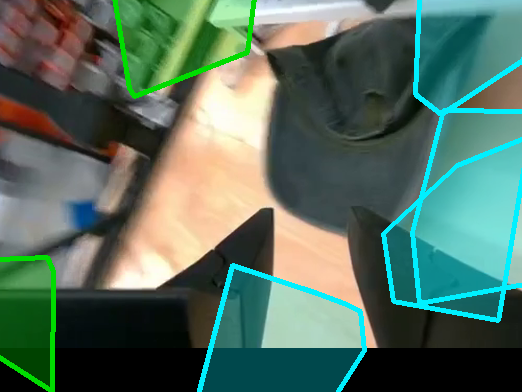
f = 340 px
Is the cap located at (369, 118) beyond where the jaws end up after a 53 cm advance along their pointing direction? No
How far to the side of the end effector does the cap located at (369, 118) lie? 7.6 cm to the right to line up with the cap located at (369, 118).
